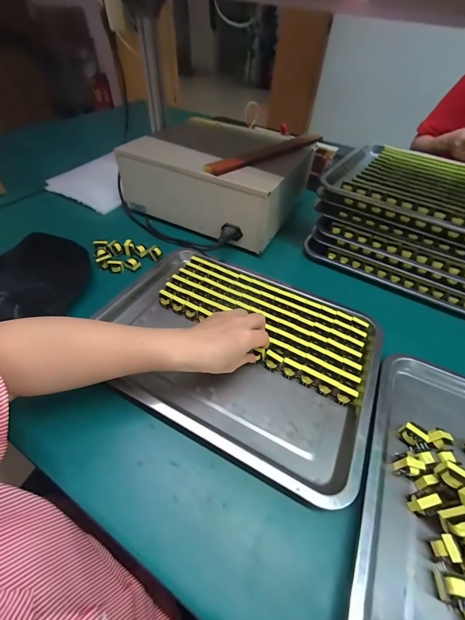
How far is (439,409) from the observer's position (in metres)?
0.361

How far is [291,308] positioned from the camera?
17.12 inches

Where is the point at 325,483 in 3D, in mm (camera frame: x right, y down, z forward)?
(98, 182, 281)

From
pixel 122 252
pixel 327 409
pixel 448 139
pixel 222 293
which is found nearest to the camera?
pixel 327 409

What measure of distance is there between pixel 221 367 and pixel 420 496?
23.7cm

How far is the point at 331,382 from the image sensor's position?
34.6 centimetres

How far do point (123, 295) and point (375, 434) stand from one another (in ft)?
1.294

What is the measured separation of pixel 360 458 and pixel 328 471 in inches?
1.46

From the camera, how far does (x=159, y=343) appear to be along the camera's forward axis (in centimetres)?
28.6

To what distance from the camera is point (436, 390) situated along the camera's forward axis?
1.218 ft

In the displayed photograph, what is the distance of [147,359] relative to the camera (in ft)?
0.940

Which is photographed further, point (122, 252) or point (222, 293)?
point (122, 252)

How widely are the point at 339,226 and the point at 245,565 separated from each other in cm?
51.4

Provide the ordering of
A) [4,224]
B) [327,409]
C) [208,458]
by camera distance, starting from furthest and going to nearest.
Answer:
[4,224], [327,409], [208,458]

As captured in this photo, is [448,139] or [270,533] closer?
[270,533]

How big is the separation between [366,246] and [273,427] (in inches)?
14.95

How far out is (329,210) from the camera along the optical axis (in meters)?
0.524

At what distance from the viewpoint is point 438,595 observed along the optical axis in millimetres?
231

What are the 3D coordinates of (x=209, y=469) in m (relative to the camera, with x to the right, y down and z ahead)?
(-0.025, 0.172, 0.289)

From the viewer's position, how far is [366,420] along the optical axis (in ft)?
1.032

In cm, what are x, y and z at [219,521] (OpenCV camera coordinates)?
(-1.2, 20.6, 26.1)

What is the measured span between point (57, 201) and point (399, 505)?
816 mm

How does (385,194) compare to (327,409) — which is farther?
(385,194)
